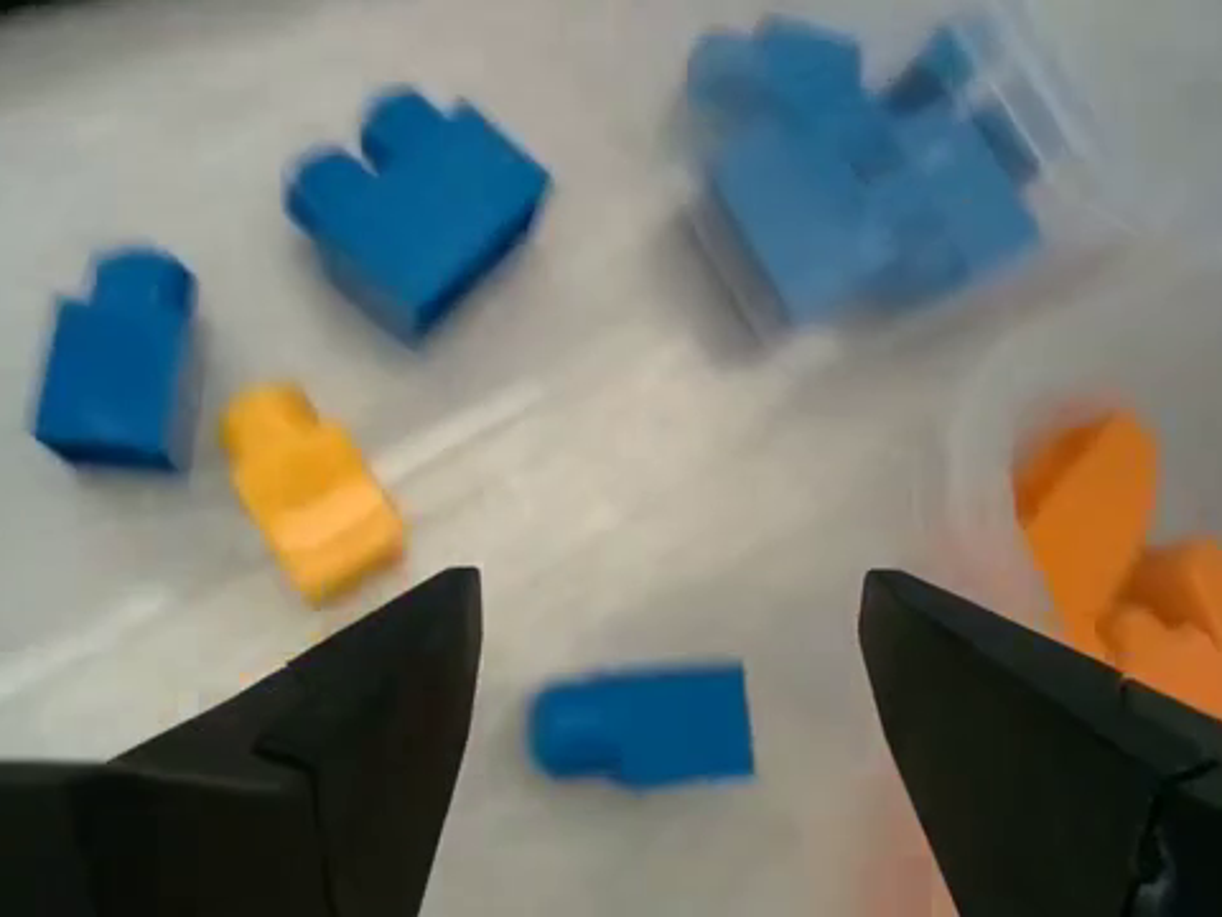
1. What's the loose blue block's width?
3 centimetres
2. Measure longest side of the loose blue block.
6 centimetres
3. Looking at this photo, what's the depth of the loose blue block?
22 centimetres
